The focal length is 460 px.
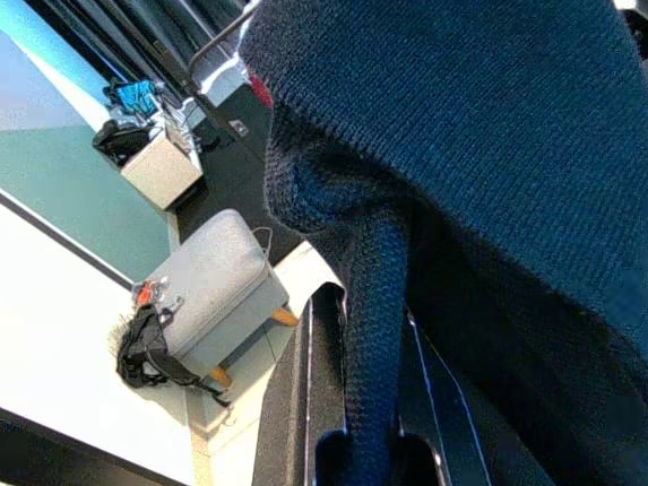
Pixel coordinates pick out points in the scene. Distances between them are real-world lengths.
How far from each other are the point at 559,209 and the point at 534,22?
0.03 m

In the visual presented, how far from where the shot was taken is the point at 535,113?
0.236ft

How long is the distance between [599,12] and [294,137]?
0.05 metres

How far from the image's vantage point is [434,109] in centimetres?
6.9

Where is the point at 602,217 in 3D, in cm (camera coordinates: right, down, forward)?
(4.7, -0.4, 7.7)

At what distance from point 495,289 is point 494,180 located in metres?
0.02

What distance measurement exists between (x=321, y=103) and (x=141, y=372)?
126.2 cm

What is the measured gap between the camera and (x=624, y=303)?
0.255 feet

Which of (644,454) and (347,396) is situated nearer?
(347,396)

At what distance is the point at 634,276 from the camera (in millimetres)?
80

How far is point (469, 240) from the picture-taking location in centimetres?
7.7

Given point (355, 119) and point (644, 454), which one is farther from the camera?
point (644, 454)

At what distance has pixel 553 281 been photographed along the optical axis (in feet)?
0.22

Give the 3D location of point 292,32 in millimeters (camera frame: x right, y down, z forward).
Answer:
(-5, -32, 69)

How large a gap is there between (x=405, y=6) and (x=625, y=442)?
0.09 metres

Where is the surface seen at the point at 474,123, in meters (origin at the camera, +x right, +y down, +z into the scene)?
(0.023, -0.018, 0.070)

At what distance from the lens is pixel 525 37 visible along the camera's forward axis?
0.07 metres

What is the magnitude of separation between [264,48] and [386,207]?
3.2 centimetres

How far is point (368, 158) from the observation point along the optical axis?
0.221ft

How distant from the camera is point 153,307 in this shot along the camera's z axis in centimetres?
129.3
